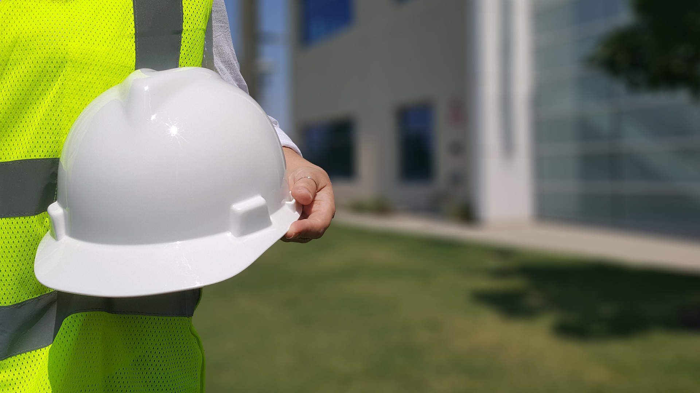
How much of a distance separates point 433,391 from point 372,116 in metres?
14.9

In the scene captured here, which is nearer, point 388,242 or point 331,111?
point 388,242

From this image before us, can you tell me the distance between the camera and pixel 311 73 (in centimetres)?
2220

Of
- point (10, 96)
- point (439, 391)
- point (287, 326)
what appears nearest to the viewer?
point (10, 96)

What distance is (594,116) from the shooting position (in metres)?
12.1

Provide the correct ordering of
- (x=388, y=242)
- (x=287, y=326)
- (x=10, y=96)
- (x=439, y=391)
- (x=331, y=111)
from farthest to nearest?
(x=331, y=111) → (x=388, y=242) → (x=287, y=326) → (x=439, y=391) → (x=10, y=96)

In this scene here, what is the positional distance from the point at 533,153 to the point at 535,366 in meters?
9.66

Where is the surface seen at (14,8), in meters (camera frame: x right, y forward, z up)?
(-0.63, 1.12, 0.35)

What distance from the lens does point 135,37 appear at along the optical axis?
3.92 ft

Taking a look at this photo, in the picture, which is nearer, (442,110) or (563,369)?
(563,369)

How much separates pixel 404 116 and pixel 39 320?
1668cm

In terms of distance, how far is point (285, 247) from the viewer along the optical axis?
34.3ft

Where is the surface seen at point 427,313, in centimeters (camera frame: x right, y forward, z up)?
(79, 599, -118)

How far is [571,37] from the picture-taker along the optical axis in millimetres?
12383

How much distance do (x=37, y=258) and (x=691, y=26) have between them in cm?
542

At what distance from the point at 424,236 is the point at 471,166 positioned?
288 centimetres

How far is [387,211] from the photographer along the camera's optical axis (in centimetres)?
1666

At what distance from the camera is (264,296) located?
22.4 ft

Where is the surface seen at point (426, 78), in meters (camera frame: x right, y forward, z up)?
(2.04, 15.96, 3.19)

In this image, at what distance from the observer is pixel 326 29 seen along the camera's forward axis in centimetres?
2145

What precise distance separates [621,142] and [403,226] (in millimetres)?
4931

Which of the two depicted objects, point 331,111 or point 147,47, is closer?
point 147,47

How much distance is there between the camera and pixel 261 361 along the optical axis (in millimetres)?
4648
